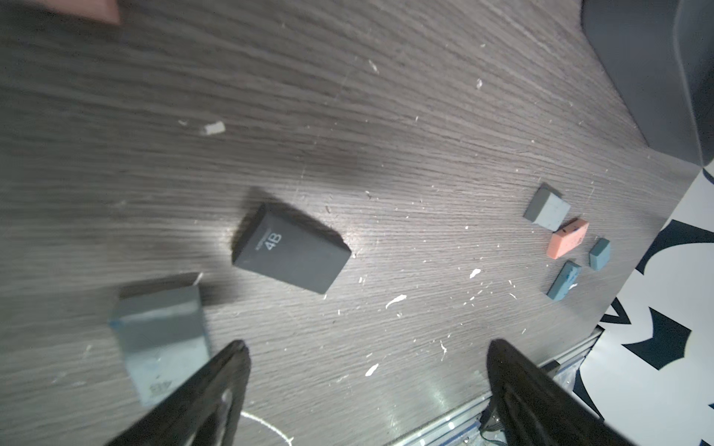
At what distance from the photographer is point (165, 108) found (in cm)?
7.4

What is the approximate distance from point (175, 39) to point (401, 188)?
0.099m

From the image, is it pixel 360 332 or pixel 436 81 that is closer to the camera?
pixel 436 81

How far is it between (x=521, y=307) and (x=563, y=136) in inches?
7.24

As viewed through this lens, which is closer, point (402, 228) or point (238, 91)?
point (238, 91)

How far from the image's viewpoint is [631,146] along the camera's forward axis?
0.811 feet

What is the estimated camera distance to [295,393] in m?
0.154

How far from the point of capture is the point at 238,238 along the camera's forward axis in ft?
0.327

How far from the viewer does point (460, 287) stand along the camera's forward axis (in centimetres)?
19.7

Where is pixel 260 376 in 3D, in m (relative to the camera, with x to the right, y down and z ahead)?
(-0.056, 0.082, 0.134)

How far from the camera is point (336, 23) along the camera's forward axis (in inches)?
3.38

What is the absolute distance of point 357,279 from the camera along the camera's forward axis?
0.140 m

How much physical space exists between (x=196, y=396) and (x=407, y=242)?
4.37 inches

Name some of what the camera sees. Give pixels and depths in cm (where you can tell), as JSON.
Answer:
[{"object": "pink eraser", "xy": [83, 8]}, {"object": "grey eraser", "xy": [160, 336], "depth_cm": 9.2}, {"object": "storage box", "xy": [649, 70], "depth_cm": 14.8}]

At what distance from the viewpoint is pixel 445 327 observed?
0.212 m

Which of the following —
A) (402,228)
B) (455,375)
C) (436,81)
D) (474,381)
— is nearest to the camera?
(436,81)

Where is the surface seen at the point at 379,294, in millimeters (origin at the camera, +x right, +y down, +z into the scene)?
(10, 46, 154)

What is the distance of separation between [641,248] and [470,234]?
0.517 m
